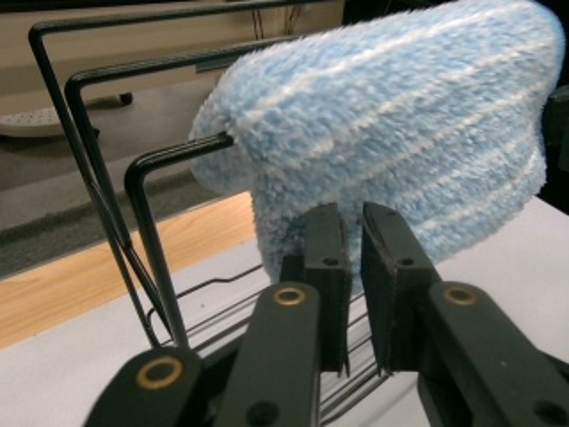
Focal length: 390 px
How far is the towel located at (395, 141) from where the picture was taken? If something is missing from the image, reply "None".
Around 4.4 inches.
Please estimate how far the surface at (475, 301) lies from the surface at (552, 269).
Around 18.1 inches.
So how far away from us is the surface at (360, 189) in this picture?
Around 3.7 inches.
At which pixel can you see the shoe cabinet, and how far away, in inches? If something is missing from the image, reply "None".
None
